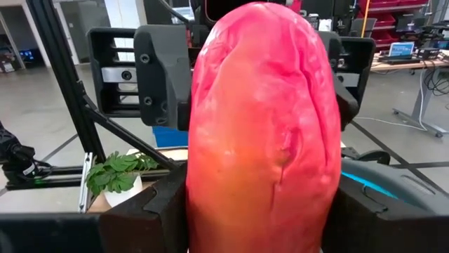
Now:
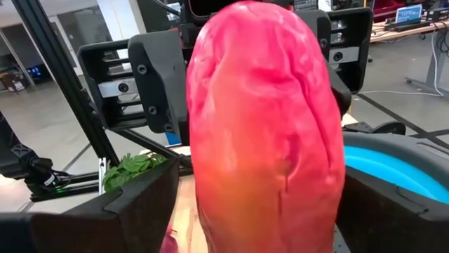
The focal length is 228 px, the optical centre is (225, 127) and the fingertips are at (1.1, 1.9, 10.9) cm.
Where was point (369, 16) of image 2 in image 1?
[372, 47]
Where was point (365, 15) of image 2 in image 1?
[368, 45]
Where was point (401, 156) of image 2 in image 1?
[385, 185]
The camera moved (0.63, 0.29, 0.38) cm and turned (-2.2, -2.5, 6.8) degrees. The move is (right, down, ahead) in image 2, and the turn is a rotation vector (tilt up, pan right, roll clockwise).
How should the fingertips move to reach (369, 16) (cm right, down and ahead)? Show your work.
Match in image 1: (372, 47)
Lens distortion: small
Without the rotation = (372, 47) rotated by (2.2, 2.5, -6.8) degrees = (377, 16)
Shift in x = 377 - 369 = 8 px, too small to triangulate
Depth by eye ~ 14.3 cm
Right of the camera = (x - centre x) * depth / focal length = (369 - 225) * 14.3 / 228 = 9.0 cm
Down from the camera = (y - centre y) * depth / focal length = (16 - 127) * 14.3 / 228 = -7.0 cm
From the fingertips = (right, down, depth) - fingertips = (9.0, -7.0, 14.3) - (1.1, 1.9, 10.9) = (7.9, -8.9, 3.4) cm
Would closing now pinch that exact spot? no
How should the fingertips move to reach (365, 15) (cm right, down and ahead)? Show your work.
Match in image 1: (368, 45)
Lens distortion: small
Without the rotation = (368, 45) rotated by (2.2, 2.5, -6.8) degrees = (373, 15)
Shift in x = 373 - 365 = 8 px, too small to triangulate
Depth by eye ~ 14.3 cm
Right of the camera = (x - centre x) * depth / focal length = (365 - 225) * 14.3 / 228 = 8.8 cm
Down from the camera = (y - centre y) * depth / focal length = (15 - 127) * 14.3 / 228 = -7.0 cm
From the fingertips = (right, down, depth) - fingertips = (8.8, -7.0, 14.3) - (1.1, 1.9, 10.9) = (7.7, -8.9, 3.4) cm
Would closing now pinch that exact spot? no
